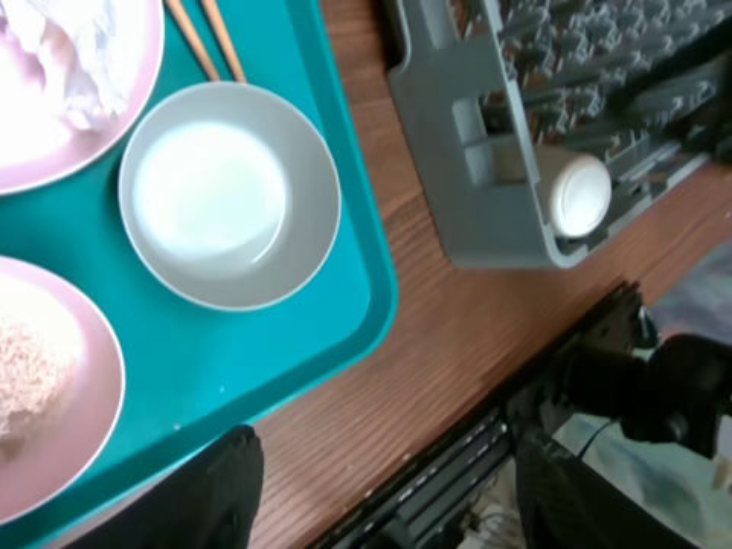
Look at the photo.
Next: the spot at (664, 513) or the spot at (359, 490), which is closer to the camera? Tell me briefly. the spot at (359, 490)
Please tell me the depth of the spot at (292, 195) as seen from the camera. In centimeters, please. Tell me briefly. Looks like 32.2 cm.
The spot at (519, 49) and the spot at (621, 247): which is further from the camera? Answer in a sentence. The more distant is the spot at (621, 247).
I want to know how far the spot at (427, 107) is from the spot at (519, 49). In centimeters, please. Tell me briefly. Roughly 13.7 cm in a straight line.
Tell me the distance from the camera to the spot at (427, 107). In centimeters, please. Answer in a sentence. The depth is 35.3 cm.
Straight-line distance, the spot at (664, 513) to the spot at (621, 247) in centimeters? Tell me briefly. 98.3 cm
Give me the range from the camera to the spot at (16, 226). In centimeters, please. Answer in a sentence. The spot at (16, 226) sits about 25.7 cm away.
